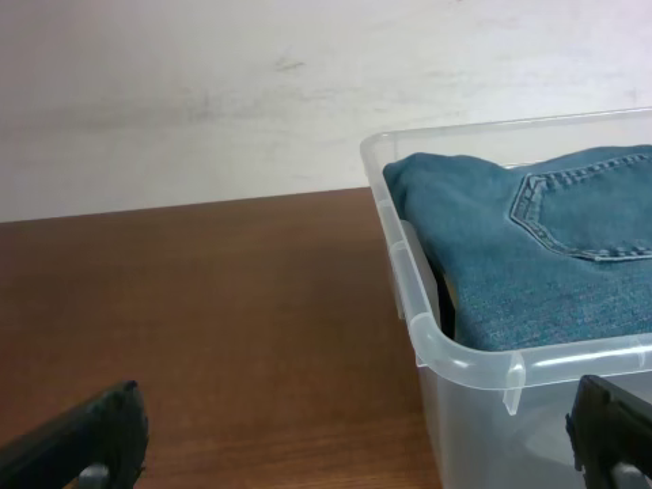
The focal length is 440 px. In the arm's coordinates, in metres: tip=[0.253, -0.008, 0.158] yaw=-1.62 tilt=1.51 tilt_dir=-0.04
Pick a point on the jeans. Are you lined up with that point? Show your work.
Jeans: at (607, 242)
Going straight down, the gripper lands: below the picture
Gap right in the picture: about 0.136 m
Gap up in the picture: about 0.151 m
Picture right, in the arm's axes = (cos(yaw), sin(yaw)) = (cos(-1.62), sin(-1.62)) = (-0.049, -0.999)
Picture up, in the arm's axes = (-sin(yaw), cos(yaw)) = (0.999, -0.049)
Move = gap right * picture right + gap up * picture up = 0.136 * (-0.049, -0.999) + 0.151 * (0.999, -0.049) = (0.144, -0.143) m
Goal = tip + move = (0.253, -0.008) + (0.144, -0.143) = (0.397, -0.151) m
Distance to move = sqrt(0.144^2 + (-0.143)^2) = 0.203 m
Lined up (within 0.02 m)? 0.203 >= 0.02, so no
